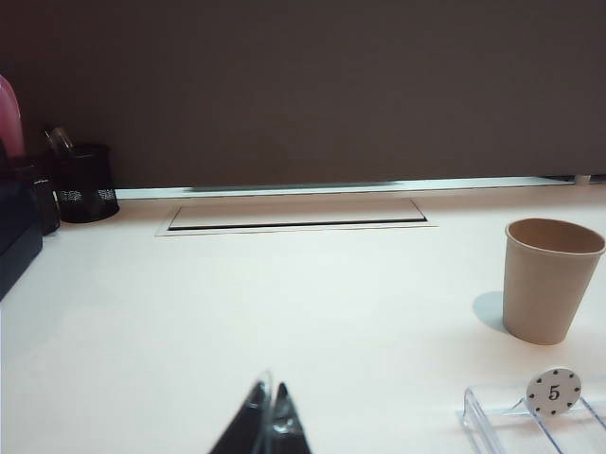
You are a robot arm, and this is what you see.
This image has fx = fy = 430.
How far off is pixel (27,220) from whoever took this picture? In centimeters, please. Number only.
50.5
Range to pixel (421,184)? In centimeters, please. Number only.
75.7
Pixel (418,352) from pixel (511,166), distance? In centimeters, please. Number only.
47.6
How far does pixel (27,220) sit from pixel (122,287)? In centimeters, please. Number only.
15.5
How far is pixel (421,184) to pixel (144,326)? In centimeters, please. Number only.
52.8
Check which of pixel (592,185) and pixel (122,287) is farther from the camera.
pixel (592,185)
From where this photo was taken, how far away is pixel (418,352)? In centimeters, please. Number only.
36.1
